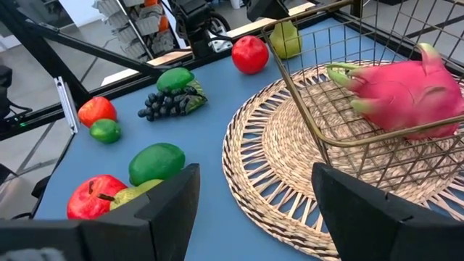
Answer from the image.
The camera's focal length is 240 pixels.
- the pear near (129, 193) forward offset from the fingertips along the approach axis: 0.12 m
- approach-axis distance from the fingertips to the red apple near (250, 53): 0.41 m
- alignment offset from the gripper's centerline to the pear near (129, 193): left by 0.12 m, down by 0.10 m
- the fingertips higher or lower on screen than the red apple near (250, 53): lower
